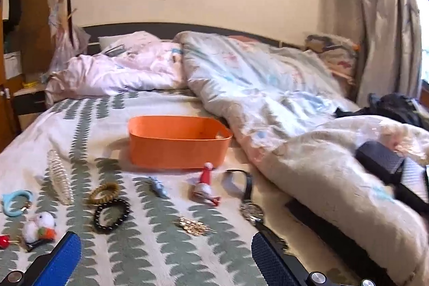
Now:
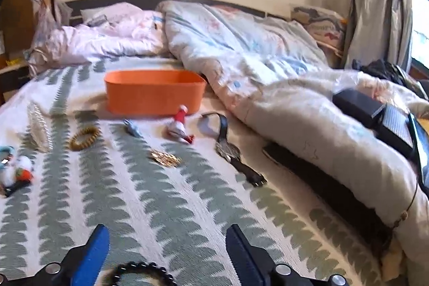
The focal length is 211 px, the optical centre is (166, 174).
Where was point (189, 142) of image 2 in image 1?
[215, 204]
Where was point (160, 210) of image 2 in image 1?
[189, 285]
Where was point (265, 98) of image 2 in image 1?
[290, 155]
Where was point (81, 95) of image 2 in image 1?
[101, 137]
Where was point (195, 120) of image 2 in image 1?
[219, 176]
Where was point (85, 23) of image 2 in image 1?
[103, 52]
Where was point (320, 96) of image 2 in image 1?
[342, 152]
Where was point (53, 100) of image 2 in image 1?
[72, 139]
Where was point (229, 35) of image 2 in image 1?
[246, 69]
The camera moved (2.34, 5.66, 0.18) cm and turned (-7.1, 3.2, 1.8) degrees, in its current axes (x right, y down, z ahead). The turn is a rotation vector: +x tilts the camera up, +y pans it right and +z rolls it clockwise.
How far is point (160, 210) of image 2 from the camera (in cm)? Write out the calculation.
Same point in image 1: (189, 285)
Lens distortion: too large to triangulate
Depth ≈ 22.3 cm
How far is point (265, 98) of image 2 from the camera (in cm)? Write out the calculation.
Same point in image 1: (290, 155)
Lens distortion: too large to triangulate
Depth ≈ 34.5 cm
